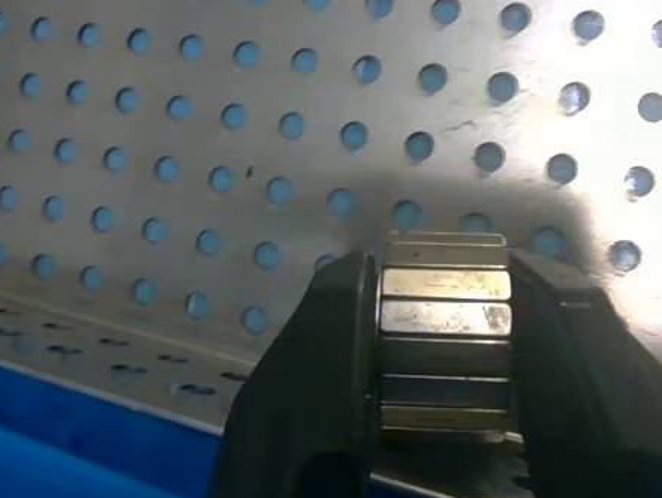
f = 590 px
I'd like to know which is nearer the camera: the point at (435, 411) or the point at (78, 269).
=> The point at (435, 411)
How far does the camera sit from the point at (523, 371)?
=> 80 mm
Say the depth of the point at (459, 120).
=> 120 mm
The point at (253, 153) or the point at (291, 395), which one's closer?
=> The point at (291, 395)
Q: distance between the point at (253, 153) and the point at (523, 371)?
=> 79 mm
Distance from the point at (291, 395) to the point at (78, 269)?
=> 100 mm
